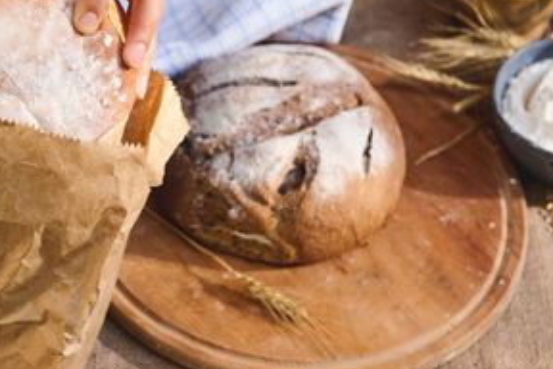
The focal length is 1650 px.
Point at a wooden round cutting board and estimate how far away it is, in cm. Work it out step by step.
Pixel: (354, 289)
Edges: (150, 346), (523, 204)
Apparent span = sqrt((523 - 150)^2 + (346 - 204)^2) = 399 px
Actual span: about 32.5 cm
Distance from the camera = focal length * actual span / apparent span = 1650 * 32.5 / 399 = 134.4 cm
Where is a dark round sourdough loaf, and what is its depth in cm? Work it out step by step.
Pixel: (283, 156)
Edges: (173, 156), (404, 156)
Apparent span = 404 - 173 = 231 px
Actual span: about 19.1 cm
Distance from the camera = focal length * actual span / apparent span = 1650 * 19.1 / 231 = 136.4 cm
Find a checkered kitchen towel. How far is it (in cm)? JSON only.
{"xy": [252, 4], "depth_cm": 153.7}
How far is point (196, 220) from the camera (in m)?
1.375
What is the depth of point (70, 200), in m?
1.105
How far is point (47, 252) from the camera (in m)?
1.127
